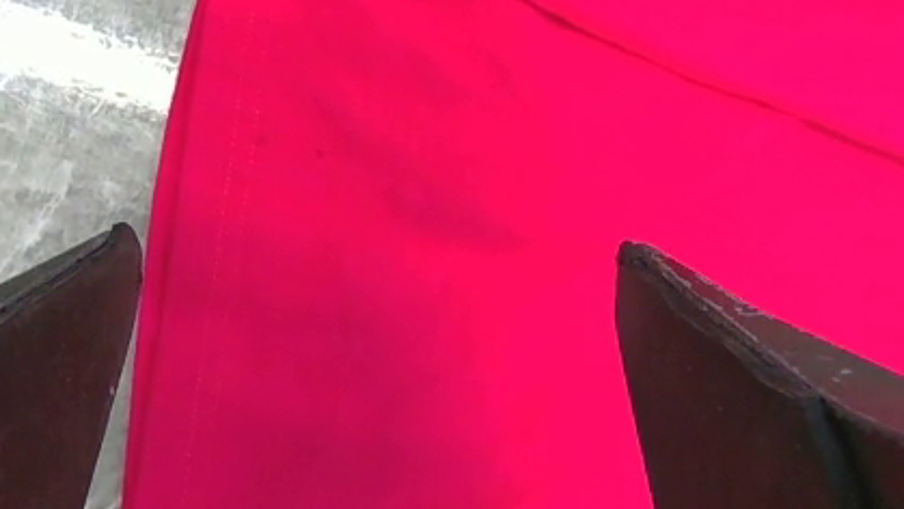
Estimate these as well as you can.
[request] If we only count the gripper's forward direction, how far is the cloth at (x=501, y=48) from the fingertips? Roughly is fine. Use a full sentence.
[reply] The forward distance from the fingertips along the gripper's axis to the cloth at (x=501, y=48) is 13 cm.
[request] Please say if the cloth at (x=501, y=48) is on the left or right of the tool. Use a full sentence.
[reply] To bring the tool in line with the cloth at (x=501, y=48), nudge it right.
